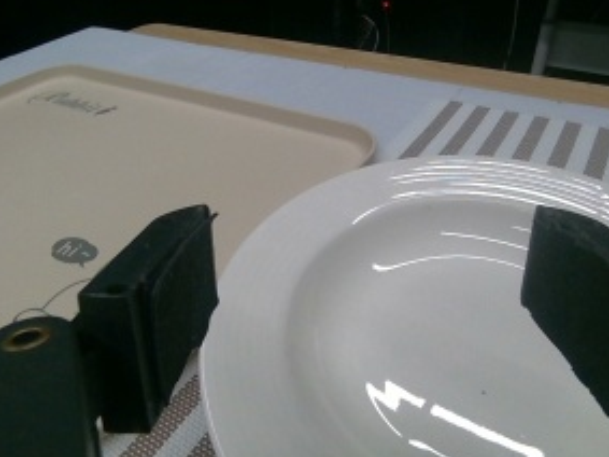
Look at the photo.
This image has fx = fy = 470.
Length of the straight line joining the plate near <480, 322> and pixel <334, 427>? Approximately 0.081 m
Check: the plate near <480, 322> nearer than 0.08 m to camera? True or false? False
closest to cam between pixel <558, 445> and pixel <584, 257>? Pixel <584, 257>
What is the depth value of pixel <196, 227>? Approximately 0.088 m
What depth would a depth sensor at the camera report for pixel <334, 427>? Approximately 0.158 m
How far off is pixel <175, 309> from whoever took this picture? Approximately 0.079 m
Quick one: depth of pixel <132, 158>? Approximately 0.348 m
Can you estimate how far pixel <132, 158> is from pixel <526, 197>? Approximately 0.268 m
